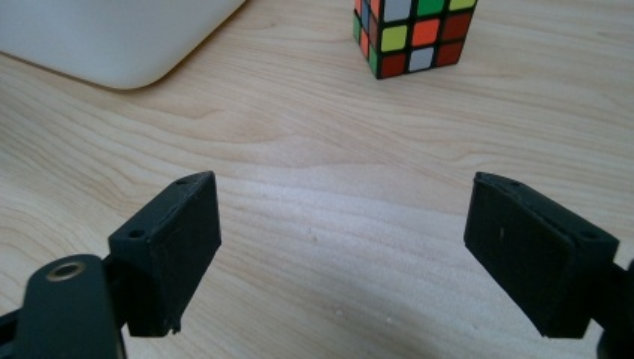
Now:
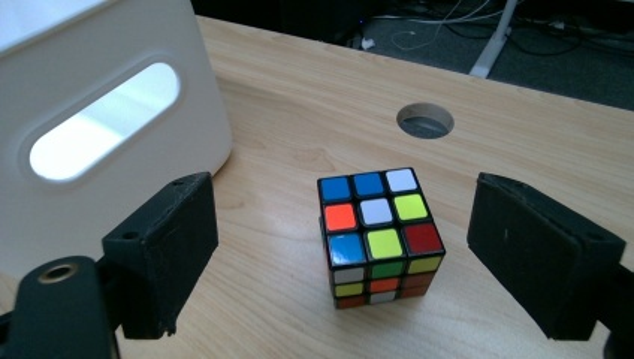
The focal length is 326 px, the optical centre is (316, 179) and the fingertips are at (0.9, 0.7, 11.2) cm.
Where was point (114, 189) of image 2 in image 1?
out of view
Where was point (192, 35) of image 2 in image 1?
out of view
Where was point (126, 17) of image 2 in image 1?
out of view
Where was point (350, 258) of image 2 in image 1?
out of view
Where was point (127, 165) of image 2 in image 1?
out of view
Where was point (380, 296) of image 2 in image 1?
[419, 59]
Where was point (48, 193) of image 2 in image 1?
out of view
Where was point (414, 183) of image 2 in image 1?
out of view
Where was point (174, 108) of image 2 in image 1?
out of view
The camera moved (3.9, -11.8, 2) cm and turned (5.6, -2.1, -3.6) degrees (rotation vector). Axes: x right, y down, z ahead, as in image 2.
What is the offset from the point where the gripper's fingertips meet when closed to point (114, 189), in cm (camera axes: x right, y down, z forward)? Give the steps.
In image 1: out of view, so can't triangulate
Depth by eye ≈ 17.9 cm
Right of the camera = (x - centre x) × depth / focal length = (114 - 316) × 17.9 / 326 = -11.1 cm
Down from the camera = (y - centre y) × depth / focal length = (189 - 179) × 17.9 / 326 = 0.5 cm
From the fingertips = (right, down, depth) - fingertips = (-11.1, 0.5, 17.9) - (0.9, 0.7, 11.2) = (-12.0, -0.2, 6.7) cm
Would closing now pinch that exact spot? no
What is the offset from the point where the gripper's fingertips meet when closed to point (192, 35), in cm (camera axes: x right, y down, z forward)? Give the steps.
In image 1: out of view, so can't triangulate
Depth by eye ≈ 18.7 cm
Right of the camera = (x - centre x) × depth / focal length = (192 - 316) × 18.7 / 326 = -7.1 cm
Down from the camera = (y - centre y) × depth / focal length = (35 - 179) × 18.7 / 326 = -8.3 cm
From the fingertips = (right, down, depth) - fingertips = (-7.1, -8.3, 18.7) - (0.9, 0.7, 11.2) = (-8.0, -9.0, 7.5) cm
Would closing now pinch that exact spot? no
